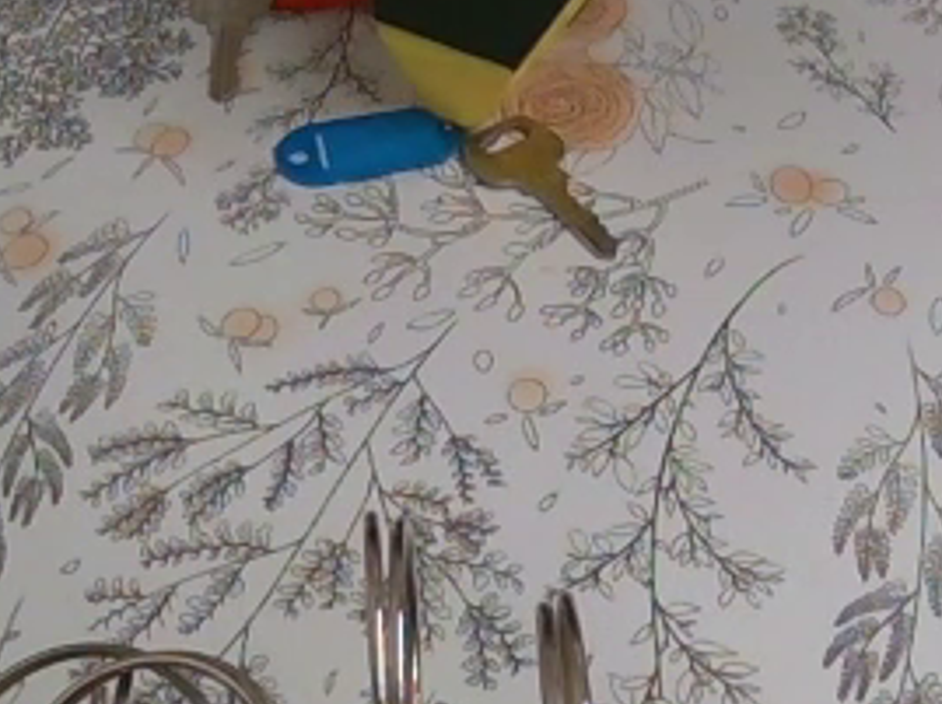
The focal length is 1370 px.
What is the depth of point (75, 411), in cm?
30.3
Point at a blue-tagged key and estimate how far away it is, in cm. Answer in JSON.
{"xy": [362, 148], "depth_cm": 34.6}
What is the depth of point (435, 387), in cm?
30.8
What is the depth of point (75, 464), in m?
0.294
